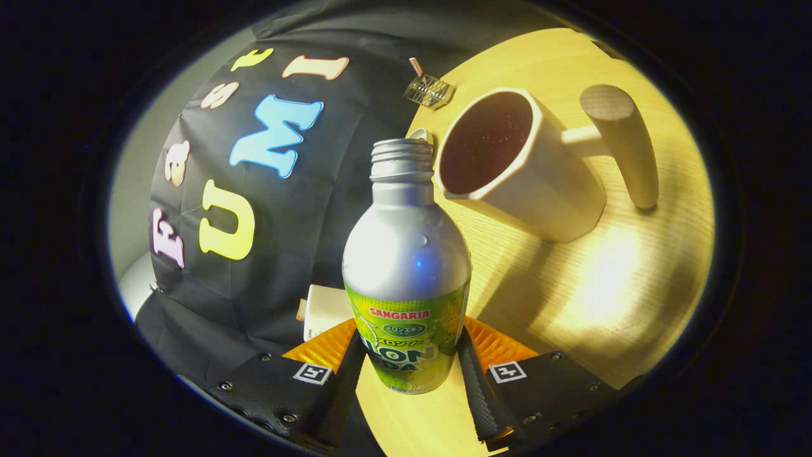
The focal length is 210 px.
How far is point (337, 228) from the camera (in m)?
0.688
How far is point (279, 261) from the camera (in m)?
0.647
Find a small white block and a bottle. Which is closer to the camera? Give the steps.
Small white block: at (323, 311), depth ≈ 43.6 cm
Bottle: at (406, 266), depth ≈ 7.8 cm
Depths: 7.8 < 43.6
Closer: bottle
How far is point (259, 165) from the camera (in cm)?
53.9
